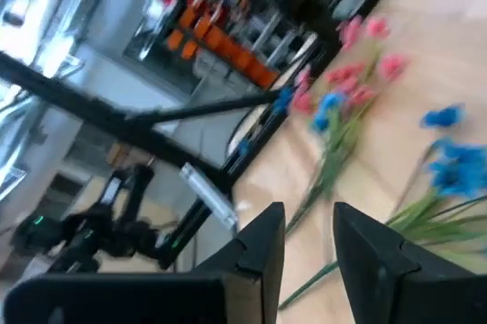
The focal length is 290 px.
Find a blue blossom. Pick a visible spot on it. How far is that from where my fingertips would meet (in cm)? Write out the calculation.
Where the fingertips would meet: pixel (306, 212), depth ≈ 10.9 cm
Blue blossom: pixel (443, 118), depth ≈ 25.2 cm
Forward = object depth − fingertip depth = 25.2 − 10.9 = 14.3 cm
Right of the fingertips ≈ 13.4 cm
Down from the fingertips ≈ -5.8 cm
Straight-line distance = √(forward² + right² + down²) = √(14.3² + 13.4² + (-5.8)²) = 20.4 cm
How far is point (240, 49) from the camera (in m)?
2.308
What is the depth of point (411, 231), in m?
0.241
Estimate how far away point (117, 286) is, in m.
0.034
